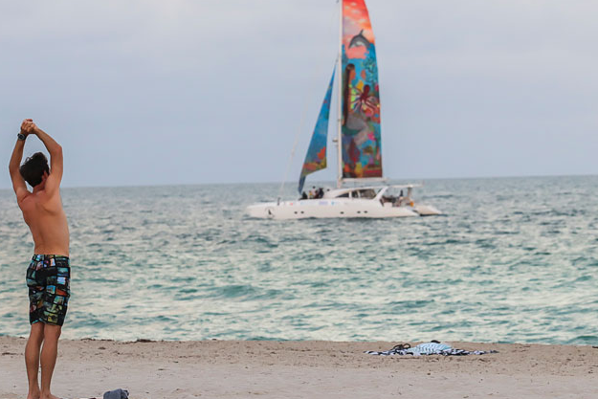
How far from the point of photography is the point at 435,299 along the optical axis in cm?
4992

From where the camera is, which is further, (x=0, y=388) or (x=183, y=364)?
(x=183, y=364)

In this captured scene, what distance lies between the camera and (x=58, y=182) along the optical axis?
1673cm

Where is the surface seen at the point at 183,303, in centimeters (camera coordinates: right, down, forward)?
(-294, 265, 5003)

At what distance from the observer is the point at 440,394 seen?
1978 cm

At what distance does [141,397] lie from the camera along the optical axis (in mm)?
19381

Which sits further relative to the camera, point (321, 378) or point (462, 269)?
point (462, 269)

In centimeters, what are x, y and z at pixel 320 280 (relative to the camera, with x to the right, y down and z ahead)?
(64, 246, 5970)

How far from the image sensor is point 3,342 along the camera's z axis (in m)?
33.3

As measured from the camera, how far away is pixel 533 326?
40.4m

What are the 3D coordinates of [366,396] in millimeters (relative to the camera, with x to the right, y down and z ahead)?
(672, 1950, 19551)

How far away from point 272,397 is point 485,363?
8.18m

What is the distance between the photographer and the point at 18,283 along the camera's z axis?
62.4 metres

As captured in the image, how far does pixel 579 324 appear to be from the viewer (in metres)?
40.4

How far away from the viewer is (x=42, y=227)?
1657 cm

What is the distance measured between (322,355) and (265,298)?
73.8 ft

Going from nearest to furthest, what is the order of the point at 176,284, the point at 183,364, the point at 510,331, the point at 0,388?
1. the point at 0,388
2. the point at 183,364
3. the point at 510,331
4. the point at 176,284

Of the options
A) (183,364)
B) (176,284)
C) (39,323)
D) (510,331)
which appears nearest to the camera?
(39,323)

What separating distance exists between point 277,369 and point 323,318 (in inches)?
761

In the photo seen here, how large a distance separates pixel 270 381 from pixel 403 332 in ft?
56.7

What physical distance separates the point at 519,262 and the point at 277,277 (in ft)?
35.0

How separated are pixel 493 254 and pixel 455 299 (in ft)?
89.2

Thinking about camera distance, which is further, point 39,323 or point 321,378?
point 321,378
